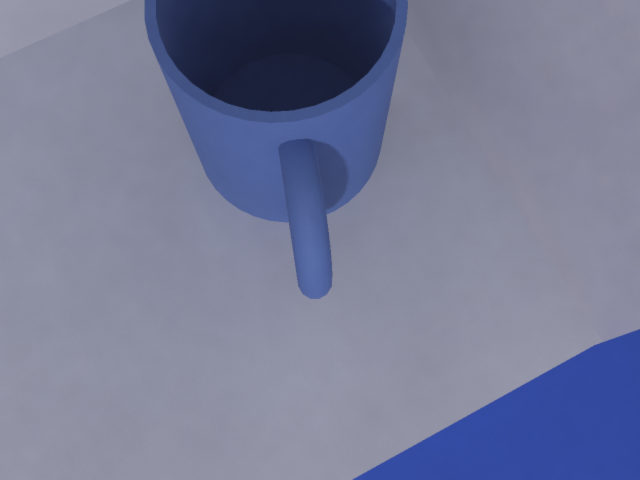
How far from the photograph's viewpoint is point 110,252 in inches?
9.97

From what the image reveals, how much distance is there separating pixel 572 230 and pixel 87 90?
0.180 metres

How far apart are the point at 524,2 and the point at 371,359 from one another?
0.398 ft

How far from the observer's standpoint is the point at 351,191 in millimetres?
249

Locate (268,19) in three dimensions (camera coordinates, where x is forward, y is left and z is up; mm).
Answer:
(247, 18, 76)

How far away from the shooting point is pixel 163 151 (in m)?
0.264

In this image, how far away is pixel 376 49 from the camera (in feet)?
0.748

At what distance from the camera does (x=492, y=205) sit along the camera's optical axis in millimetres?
258

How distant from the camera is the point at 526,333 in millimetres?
245

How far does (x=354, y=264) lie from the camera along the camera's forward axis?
0.252 m

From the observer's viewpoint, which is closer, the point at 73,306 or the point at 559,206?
the point at 559,206

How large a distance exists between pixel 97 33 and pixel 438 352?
6.90 inches

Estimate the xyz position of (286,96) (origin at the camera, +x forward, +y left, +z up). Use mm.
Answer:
(265, 12, 53)

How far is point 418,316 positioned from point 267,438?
0.065m

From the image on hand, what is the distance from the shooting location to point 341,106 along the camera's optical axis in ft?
0.582

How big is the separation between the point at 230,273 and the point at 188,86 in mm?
88

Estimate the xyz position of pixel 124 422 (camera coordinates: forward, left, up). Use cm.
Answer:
(23.8, 6.5, -6.0)

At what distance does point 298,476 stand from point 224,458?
0.025 m

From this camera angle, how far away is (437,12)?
24.4cm

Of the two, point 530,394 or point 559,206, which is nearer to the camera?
point 559,206
